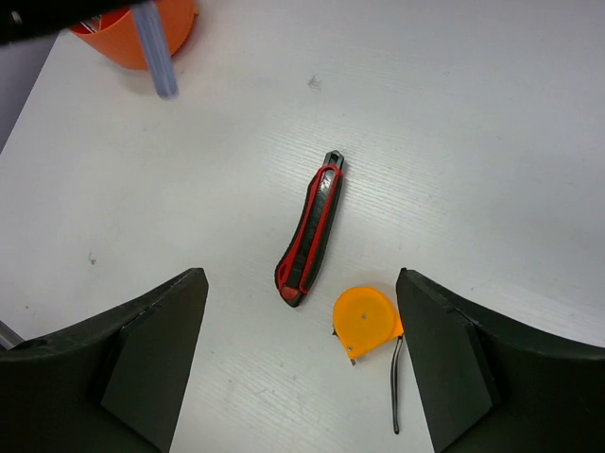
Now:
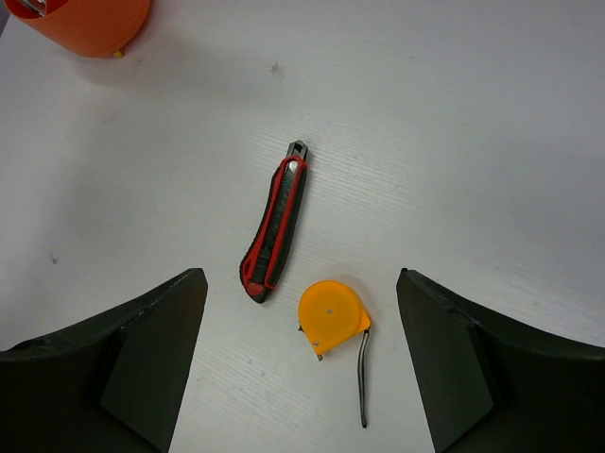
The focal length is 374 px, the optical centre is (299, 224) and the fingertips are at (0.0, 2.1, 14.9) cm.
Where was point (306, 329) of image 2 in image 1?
[340, 333]
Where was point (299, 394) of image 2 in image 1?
[330, 399]
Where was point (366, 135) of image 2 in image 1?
[401, 146]
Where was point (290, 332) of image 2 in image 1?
[324, 336]
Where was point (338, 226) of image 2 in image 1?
[373, 234]
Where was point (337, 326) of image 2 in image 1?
[370, 331]
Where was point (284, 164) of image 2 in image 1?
[320, 173]
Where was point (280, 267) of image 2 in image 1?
[314, 272]
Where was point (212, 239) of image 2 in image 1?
[247, 244]
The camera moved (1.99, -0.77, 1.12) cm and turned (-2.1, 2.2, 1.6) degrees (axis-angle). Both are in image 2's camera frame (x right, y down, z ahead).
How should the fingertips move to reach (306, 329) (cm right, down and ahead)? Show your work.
Match in image 1: (340, 333)
Lens distortion: small
Without the rotation = (340, 333) rotated by (2.1, -2.2, -1.6) degrees = (328, 317)
Disparity in x = 328 - 306 = 22 px
Pixels from centre = 328 - 299 = 29 px
Depth = (focal length * move right - pixels from centre * move ahead) / disparity = (374 * 1.99 - 29 * 1.12) / 22 = (744.26 - 32.48) / 22 = 711.78 / 22 = 32.4 cm
Right of the camera = (x - centre x) * depth / focal length = (306 - 299) * 32.4 / 374 = 0.6 cm
Down from the camera = (y - centre y) * depth / focal length = (329 - 224) * 32.4 / 374 = 9.1 cm
Offset = (right, down, depth) - fingertips = (0.6, 9.1, 32.4) - (0.0, 2.1, 14.9) = (0.6, 7.0, 17.5) cm
Between the fingers? no
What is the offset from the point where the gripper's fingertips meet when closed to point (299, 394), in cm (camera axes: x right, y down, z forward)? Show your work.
Match in image 1: (330, 399)
Lens distortion: small
Without the rotation = (330, 399) rotated by (2.1, -2.2, -1.6) degrees = (320, 381)
Disparity in x = 320 - 299 = 21 px
Pixels from centre = 320 - 299 = 21 px
Depth = (focal length * move right - pixels from centre * move ahead) / disparity = (374 * 1.99 - 21 * 1.12) / 21 = (744.26 - 23.52) / 21 = 720.74 / 21 = 34.3 cm
Right of the camera: about 0.0 cm
Down from the camera: about 15.8 cm
Offset = (right, down, depth) - fingertips = (0.0, 15.8, 34.3) - (0.0, 2.1, 14.9) = (0.0, 13.7, 19.4) cm
Between the fingers? no
